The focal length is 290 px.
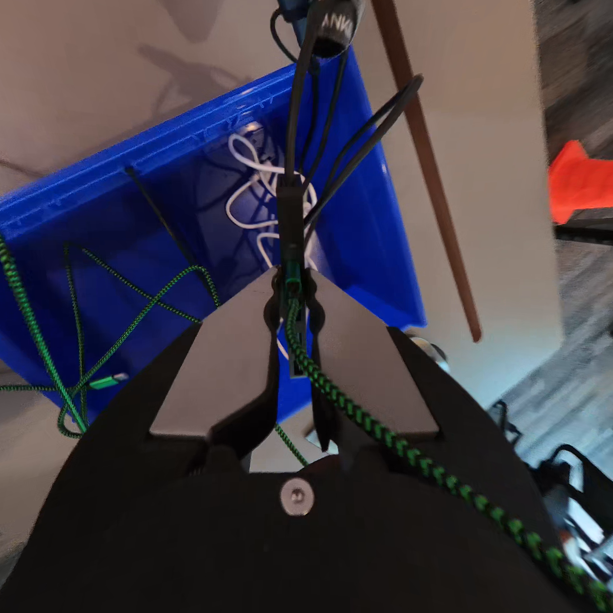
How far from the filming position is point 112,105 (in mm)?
207

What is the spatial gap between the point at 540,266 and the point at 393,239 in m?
0.361

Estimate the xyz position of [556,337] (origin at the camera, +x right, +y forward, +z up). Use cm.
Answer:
(44.4, 53.7, -5.5)

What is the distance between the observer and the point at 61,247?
0.224 metres

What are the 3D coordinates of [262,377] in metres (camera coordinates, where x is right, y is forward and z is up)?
(-0.012, 0.077, -0.019)

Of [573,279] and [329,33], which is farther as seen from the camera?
[573,279]

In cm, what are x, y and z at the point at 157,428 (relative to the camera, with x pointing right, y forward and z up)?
(-3.3, 6.4, -2.7)

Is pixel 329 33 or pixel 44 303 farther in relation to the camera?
pixel 44 303

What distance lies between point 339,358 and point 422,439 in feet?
0.093

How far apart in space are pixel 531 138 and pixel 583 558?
1727 millimetres

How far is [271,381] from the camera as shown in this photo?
0.075 meters

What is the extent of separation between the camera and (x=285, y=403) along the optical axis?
24.5 centimetres

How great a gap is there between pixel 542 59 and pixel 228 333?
71.12 inches

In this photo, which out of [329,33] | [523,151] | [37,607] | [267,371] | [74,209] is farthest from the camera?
[523,151]

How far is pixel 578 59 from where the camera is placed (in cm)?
126.6

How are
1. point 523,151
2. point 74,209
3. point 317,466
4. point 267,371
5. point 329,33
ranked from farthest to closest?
1. point 523,151
2. point 317,466
3. point 74,209
4. point 329,33
5. point 267,371

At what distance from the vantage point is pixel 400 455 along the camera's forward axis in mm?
62

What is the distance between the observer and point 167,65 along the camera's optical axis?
0.210 metres

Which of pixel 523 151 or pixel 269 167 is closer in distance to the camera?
pixel 269 167

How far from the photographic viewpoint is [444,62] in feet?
0.944

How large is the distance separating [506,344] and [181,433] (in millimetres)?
555

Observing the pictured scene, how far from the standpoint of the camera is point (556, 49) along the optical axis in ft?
3.966

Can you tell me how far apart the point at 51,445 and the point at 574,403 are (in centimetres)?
321.7
